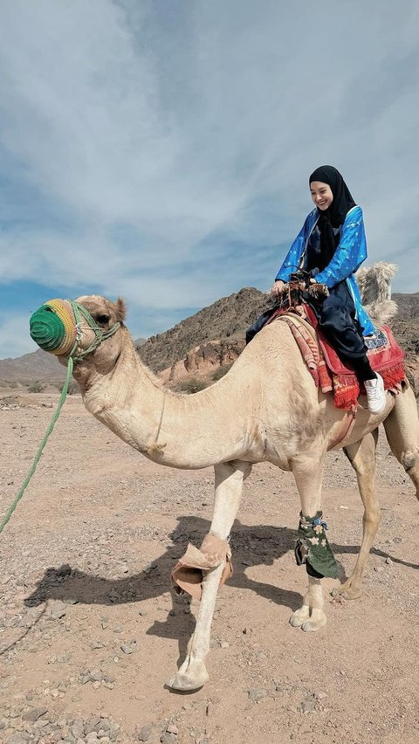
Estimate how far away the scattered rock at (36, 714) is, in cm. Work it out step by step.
Edges: (26, 721), (45, 707)
Real span ≈ 13.1 cm
Span in pixels = √((45 − 26)² + (721 − 707)²) = 24 px
Focal length ≈ 480 px
Depth = focal length × real span / span in pixels = 480 × 13.1 / 24 = 262.0 cm
